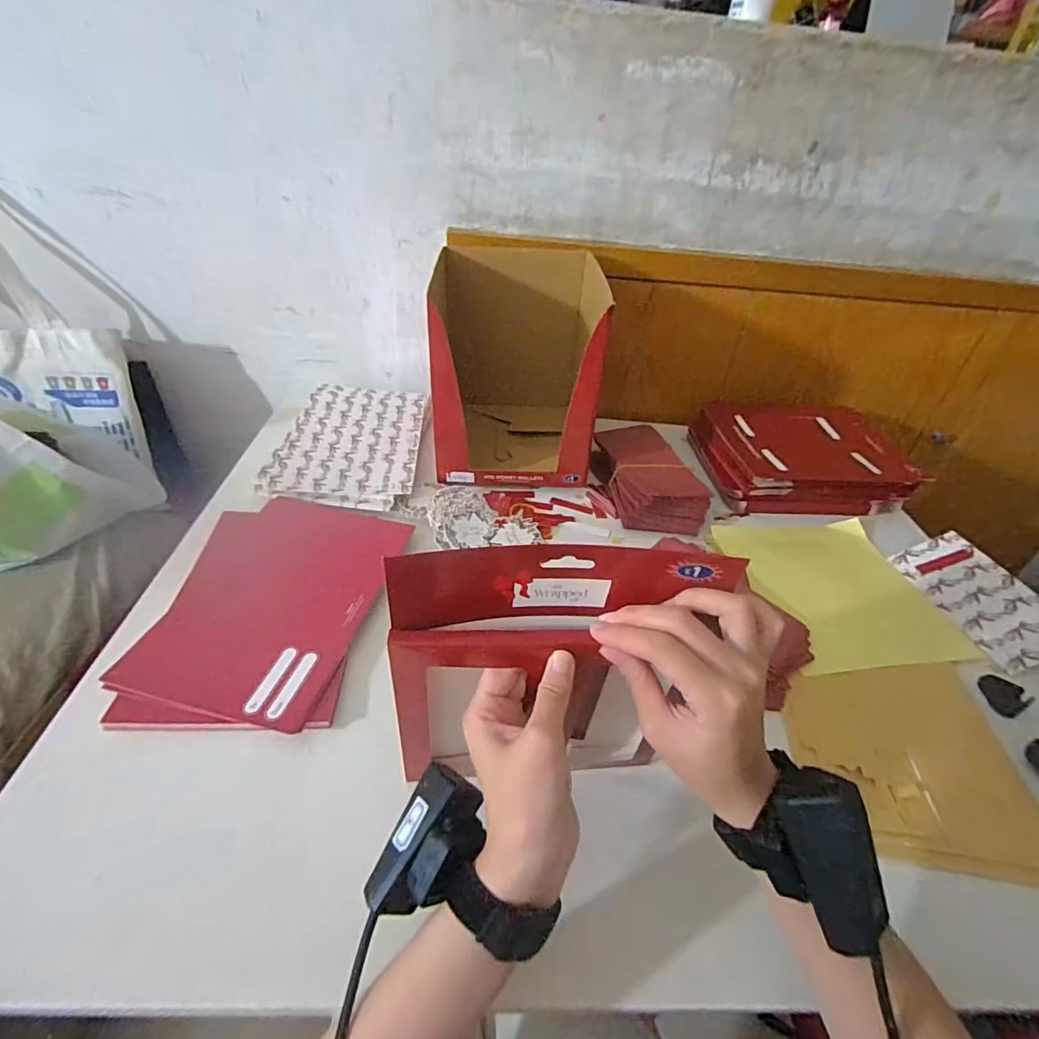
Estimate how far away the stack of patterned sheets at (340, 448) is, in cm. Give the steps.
Opposite edges: (257, 475), (415, 474)
Actual span ≈ 22.5 cm
Span in pixels = sqrt((415 - 257)^2 + (475 - 474)^2) = 158 px
Focal length ≈ 520 px
Depth = focal length * actual span / span in pixels = 520 * 22.5 / 158 = 74.1 cm
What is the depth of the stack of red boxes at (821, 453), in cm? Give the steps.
Opposite edges: (702, 465), (919, 468)
Actual span ≈ 32.1 cm
Span in pixels = sqrt((919 - 702)^2 + (468 - 465)^2) = 217 px
Depth = focal length * actual span / span in pixels = 520 * 32.1 / 217 = 76.9 cm
